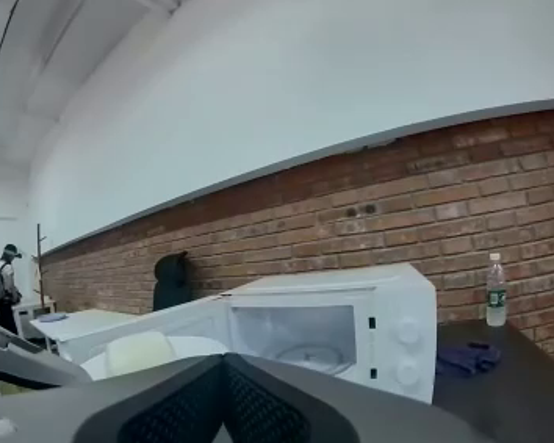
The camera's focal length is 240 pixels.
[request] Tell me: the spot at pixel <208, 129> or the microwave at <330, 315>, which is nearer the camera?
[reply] the microwave at <330, 315>
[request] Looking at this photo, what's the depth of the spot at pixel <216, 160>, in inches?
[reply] 41.5 inches
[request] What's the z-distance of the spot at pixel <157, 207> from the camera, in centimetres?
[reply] 125.8 centimetres
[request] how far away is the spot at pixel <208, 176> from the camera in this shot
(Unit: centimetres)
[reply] 106.9 centimetres
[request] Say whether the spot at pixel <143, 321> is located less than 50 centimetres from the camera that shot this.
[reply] yes
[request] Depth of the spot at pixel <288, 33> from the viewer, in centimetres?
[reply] 93.3 centimetres
